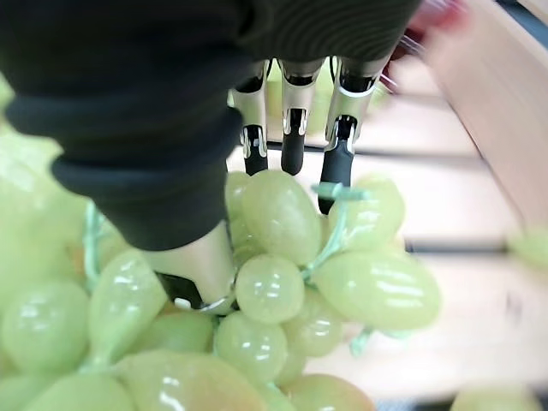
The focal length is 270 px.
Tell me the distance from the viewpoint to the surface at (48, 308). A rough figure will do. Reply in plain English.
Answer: The z-distance from the camera to the surface at (48, 308) is 3 inches.
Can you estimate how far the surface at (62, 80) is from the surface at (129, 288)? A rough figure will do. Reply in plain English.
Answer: The estimated distance from the surface at (62, 80) to the surface at (129, 288) is 3 inches.
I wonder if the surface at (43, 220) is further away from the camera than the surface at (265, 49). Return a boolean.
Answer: true
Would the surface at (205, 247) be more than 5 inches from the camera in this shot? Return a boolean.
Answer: false
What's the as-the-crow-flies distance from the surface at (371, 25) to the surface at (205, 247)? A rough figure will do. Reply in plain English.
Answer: The surface at (205, 247) lies at a distance from the surface at (371, 25) of about 3 inches.
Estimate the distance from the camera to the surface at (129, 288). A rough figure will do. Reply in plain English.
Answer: As far as I can tell, the surface at (129, 288) is 3 inches from the camera.
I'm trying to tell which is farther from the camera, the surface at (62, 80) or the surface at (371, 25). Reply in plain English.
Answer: Checking the surface at (62, 80) against the surface at (371, 25), the farther from the camera turns out to be the surface at (371, 25).
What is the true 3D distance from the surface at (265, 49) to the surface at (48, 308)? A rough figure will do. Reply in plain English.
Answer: In the real scene, the surface at (265, 49) and the surface at (48, 308) are separated by 4 inches, point to point.
